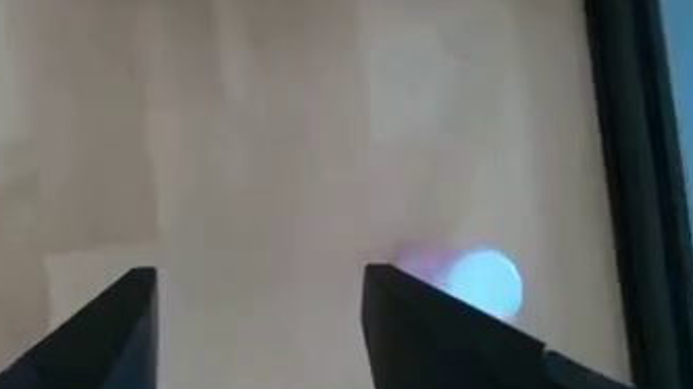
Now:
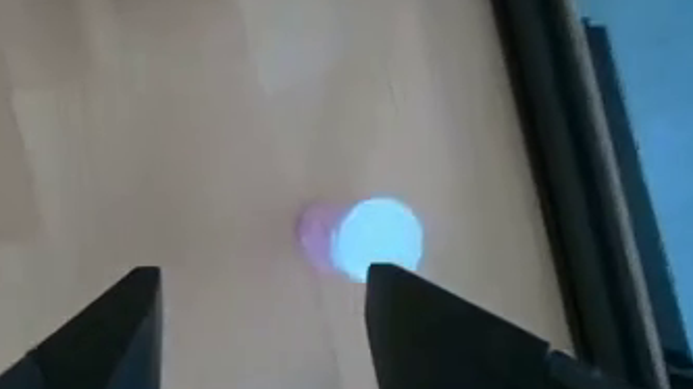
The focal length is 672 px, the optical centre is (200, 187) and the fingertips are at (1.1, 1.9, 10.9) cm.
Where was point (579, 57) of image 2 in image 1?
[677, 145]
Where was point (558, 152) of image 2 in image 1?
[646, 228]
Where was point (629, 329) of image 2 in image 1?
out of view
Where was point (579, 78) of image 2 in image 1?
[675, 164]
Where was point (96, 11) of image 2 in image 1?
[232, 45]
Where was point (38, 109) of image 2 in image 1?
[167, 127]
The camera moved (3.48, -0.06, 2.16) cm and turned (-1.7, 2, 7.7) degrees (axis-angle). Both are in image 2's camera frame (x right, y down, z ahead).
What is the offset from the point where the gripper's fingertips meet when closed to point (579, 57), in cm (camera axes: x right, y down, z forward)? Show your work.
In image 1: (677, 145)
Lens distortion: small
With the camera's turn undone = (677, 145) rotated by (1.7, -2, -7.7) degrees = (633, 65)
Parallax in x = 633 - 579 = 54 px
Pixels from centre = 633 - 200 = 433 px
Depth = (focal length * move right - pixels from centre * move ahead) / parallax = (672 * 3.48 - 433 * 2.16) / 54 = (2338.56 - 935.28) / 54 = 1403.28 / 54 = 26.0 cm
Right of the camera ~ 14.9 cm
Down from the camera ~ -5.1 cm
Offset = (right, down, depth) - fingertips = (14.9, -5.1, 26.0) - (1.1, 1.9, 10.9) = (13.8, -7.0, 15.1) cm
Would the fingertips close on that exact spot? no
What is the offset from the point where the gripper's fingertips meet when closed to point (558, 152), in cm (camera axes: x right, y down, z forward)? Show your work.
In image 1: (646, 228)
Lens distortion: small
With the camera's turn undone = (646, 228) rotated by (1.7, -2, -7.7) degrees = (613, 150)
Parallax in x = 613 - 558 = 55 px
Pixels from centre = 613 - 200 = 413 px
Depth = (focal length * move right - pixels from centre * move ahead) / parallax = (672 * 3.48 - 413 * 2.16) / 55 = (2338.56 - 892.08) / 55 = 1446.48 / 55 = 26.3 cm
Right of the camera = (x - centre x) * depth / focal length = (558 - 200) * 26.3 / 672 = 14.0 cm
Down from the camera = (y - centre y) * depth / focal length = (152 - 187) * 26.3 / 672 = -1.4 cm
Offset = (right, down, depth) - fingertips = (14.0, -1.4, 26.3) - (1.1, 1.9, 10.9) = (12.9, -3.3, 15.4) cm
Would the fingertips close on that exact spot? no
